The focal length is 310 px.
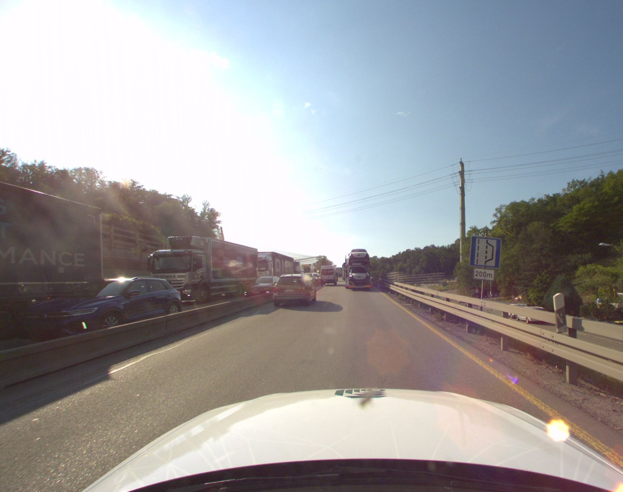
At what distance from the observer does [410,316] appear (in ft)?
34.2

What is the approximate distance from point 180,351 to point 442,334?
5.94 metres

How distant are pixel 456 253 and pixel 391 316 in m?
3.56

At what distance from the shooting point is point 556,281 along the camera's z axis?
32489 mm

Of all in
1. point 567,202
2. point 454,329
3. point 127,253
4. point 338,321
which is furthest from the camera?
point 567,202

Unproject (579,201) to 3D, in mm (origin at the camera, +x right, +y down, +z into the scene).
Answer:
(67681, -11398, 69613)

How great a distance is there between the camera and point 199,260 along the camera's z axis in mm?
17595

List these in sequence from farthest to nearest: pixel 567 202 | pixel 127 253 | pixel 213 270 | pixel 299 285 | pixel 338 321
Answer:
pixel 567 202, pixel 127 253, pixel 213 270, pixel 299 285, pixel 338 321

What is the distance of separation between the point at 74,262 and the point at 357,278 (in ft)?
63.6

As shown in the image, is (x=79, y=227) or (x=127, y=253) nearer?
(x=79, y=227)

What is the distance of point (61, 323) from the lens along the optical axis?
7.79 meters

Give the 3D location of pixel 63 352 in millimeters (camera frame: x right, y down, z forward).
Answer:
(-4093, 1796, 5719)

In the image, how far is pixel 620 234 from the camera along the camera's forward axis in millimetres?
57656

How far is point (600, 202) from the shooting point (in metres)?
62.8

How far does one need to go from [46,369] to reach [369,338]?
5746mm

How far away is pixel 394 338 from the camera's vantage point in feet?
22.5

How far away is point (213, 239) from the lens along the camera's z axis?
1993 cm

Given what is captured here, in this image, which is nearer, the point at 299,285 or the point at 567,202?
the point at 299,285

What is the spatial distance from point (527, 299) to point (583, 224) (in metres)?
46.1

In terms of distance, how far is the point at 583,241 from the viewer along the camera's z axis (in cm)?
6191

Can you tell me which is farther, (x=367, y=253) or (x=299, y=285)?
(x=367, y=253)

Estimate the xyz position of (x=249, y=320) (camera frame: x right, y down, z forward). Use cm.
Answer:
(-199, 252, 1059)

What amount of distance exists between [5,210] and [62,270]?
210 centimetres
